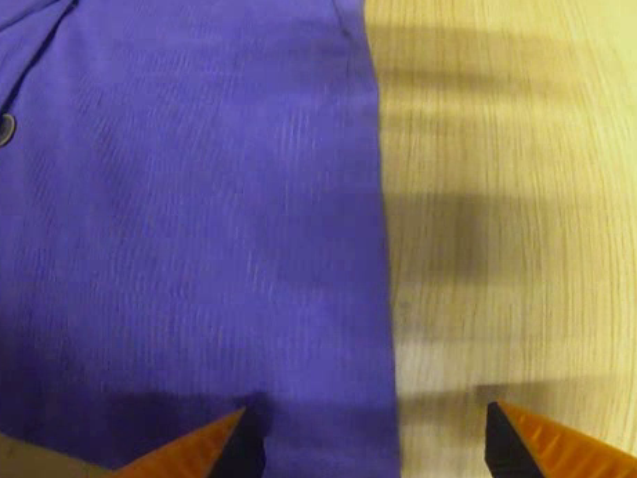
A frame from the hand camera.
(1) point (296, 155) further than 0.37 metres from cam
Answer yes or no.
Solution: no
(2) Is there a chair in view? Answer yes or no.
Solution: no
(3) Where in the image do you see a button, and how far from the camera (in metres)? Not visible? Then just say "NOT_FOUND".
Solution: (0, 130), 0.18 metres
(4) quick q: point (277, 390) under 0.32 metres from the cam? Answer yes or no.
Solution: yes
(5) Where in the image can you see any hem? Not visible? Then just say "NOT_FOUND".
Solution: (355, 475)
